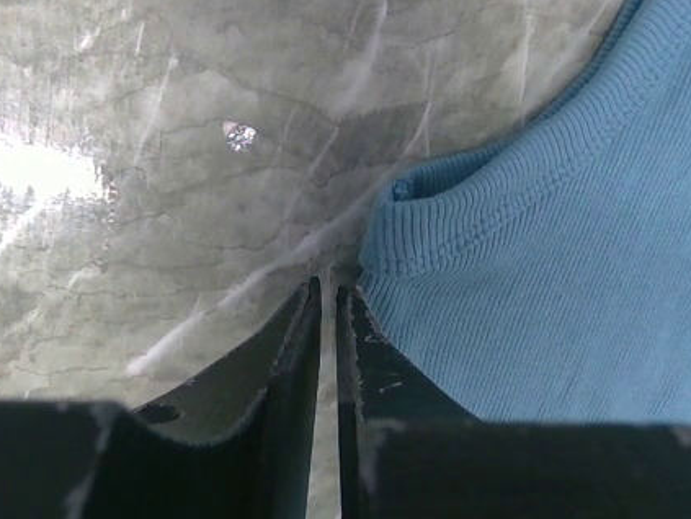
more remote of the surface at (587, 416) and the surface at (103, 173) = the surface at (587, 416)
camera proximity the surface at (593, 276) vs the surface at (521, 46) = the surface at (521, 46)
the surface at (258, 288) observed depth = 15.7 cm
